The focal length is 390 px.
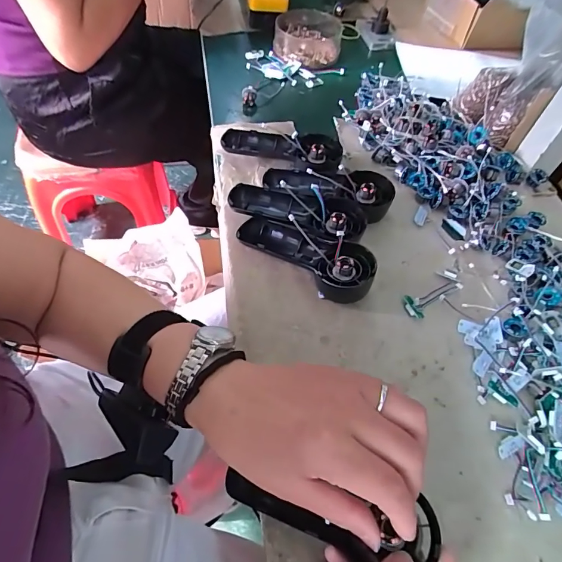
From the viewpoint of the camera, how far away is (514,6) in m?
0.652

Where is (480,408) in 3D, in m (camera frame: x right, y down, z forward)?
(0.180, 0.115, 0.354)

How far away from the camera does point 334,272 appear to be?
0.398 metres

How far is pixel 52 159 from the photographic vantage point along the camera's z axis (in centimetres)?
86.6

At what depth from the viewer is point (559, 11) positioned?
1.540 ft

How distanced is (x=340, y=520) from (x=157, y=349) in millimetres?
160

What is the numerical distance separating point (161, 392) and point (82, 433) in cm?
18.3

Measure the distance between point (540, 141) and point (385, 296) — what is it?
0.304 meters

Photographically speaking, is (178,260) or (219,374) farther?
(178,260)

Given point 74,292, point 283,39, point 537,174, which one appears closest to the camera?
point 74,292

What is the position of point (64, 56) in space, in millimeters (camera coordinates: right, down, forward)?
(-349, -361, 634)

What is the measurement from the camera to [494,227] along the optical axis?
0.459 meters

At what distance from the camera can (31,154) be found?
86.9 centimetres

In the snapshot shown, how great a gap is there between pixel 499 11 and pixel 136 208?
2.821 ft

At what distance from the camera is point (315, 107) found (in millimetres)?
611

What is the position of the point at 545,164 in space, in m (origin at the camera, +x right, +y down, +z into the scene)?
(0.349, -0.153, 0.518)

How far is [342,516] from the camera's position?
23.6 centimetres

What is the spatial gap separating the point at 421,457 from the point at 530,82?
51.9 centimetres

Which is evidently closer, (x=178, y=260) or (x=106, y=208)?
(x=178, y=260)

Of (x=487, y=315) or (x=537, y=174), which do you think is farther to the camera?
(x=537, y=174)

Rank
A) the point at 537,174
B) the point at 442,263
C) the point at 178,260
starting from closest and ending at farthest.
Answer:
1. the point at 442,263
2. the point at 537,174
3. the point at 178,260

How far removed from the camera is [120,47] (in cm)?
77.3

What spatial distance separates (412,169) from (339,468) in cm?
41.4
